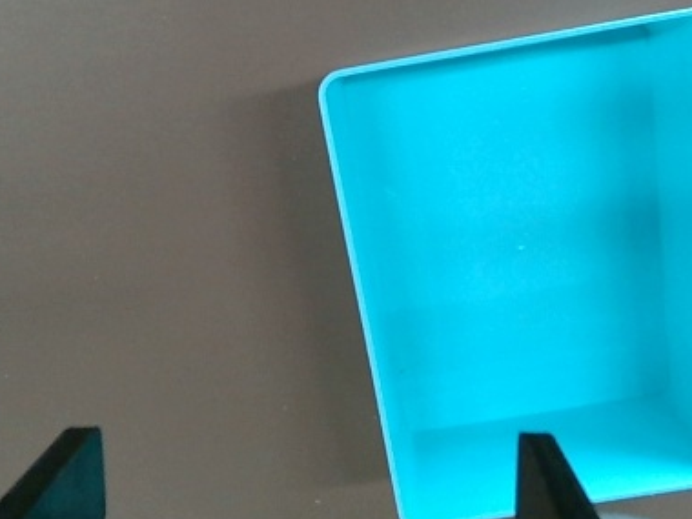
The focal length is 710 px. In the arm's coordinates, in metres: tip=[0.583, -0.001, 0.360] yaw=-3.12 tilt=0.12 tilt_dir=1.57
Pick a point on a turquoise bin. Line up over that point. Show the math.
Turquoise bin: pixel (539, 246)
Where the gripper would land: (341, 189)
Error right in the image ≈ 0.147 m
Error up in the image ≈ -0.071 m
Image right, in the arm's axes = (cos(yaw), sin(yaw)) = (cos(-3.12), sin(-3.12)) = (-1.000, -0.022)
Image up, in the arm's axes = (-sin(yaw), cos(yaw)) = (0.022, -1.000)
Move = error right · image right + error up · image up = 0.147 · (-1.000, -0.022) + (-0.071) · (0.022, -1.000) = (-0.149, 0.068) m
Goal = tip + move = (0.583, -0.001) + (-0.149, 0.068) = (0.434, 0.067) m
Length of the move = √((-0.149)² + 0.068²) = 0.164 m
Lined up already (within 0.02 m)? 0.164 ≥ 0.02, so no
